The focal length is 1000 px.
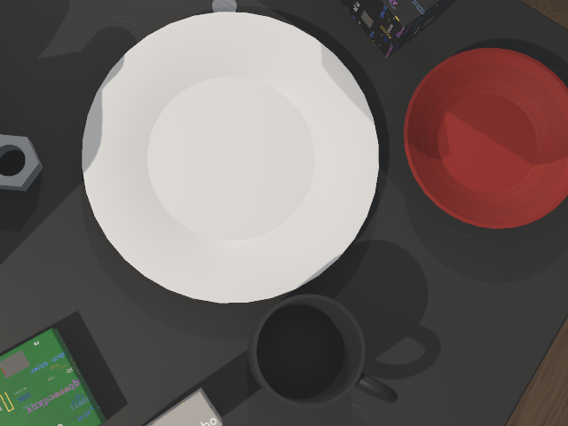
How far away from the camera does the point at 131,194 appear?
0.770 meters

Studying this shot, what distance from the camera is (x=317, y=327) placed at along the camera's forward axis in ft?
2.535

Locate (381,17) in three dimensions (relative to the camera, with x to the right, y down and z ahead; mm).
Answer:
(74, -148, 762)

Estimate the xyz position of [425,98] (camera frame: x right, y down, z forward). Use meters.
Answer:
(0.111, -0.090, 0.790)

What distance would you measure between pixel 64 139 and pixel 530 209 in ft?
1.204

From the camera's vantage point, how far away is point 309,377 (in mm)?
767

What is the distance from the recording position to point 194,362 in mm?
766

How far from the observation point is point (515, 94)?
808 mm

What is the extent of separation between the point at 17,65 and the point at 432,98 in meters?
0.328

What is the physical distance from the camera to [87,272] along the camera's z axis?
0.770m

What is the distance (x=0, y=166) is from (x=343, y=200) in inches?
10.48

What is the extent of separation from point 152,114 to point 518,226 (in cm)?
30.3

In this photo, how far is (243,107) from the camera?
31.21 inches

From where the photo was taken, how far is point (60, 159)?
78.0 centimetres
